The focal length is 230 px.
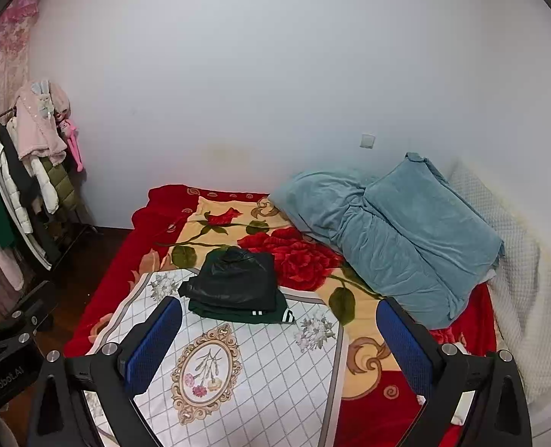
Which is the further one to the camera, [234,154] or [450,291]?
[234,154]

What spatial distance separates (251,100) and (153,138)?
647 mm

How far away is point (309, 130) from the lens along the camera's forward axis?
1237 millimetres

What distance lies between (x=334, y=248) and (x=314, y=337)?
17.63 inches

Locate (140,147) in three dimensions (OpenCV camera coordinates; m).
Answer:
(-0.868, -0.480, 1.241)

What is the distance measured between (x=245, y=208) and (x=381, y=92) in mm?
1060

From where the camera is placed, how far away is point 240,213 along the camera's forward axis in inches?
51.72

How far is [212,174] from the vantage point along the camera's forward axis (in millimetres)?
1394

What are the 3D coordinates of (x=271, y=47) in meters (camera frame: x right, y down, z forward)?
(-0.031, -0.910, 0.944)

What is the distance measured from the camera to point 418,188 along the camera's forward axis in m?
0.954

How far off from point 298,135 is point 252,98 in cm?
33.5

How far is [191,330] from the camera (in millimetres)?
709

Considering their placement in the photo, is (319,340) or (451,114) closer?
(319,340)

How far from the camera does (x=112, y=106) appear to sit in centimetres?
104.1

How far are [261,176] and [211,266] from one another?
73.0 centimetres

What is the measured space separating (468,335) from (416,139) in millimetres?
1187

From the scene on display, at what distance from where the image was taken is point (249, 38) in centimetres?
90.9

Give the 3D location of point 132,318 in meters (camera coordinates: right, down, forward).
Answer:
(-0.541, 0.357, 0.695)

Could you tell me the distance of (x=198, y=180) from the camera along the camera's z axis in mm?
1416

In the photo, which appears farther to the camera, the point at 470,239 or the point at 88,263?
the point at 88,263

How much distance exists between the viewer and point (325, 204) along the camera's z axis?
1045mm
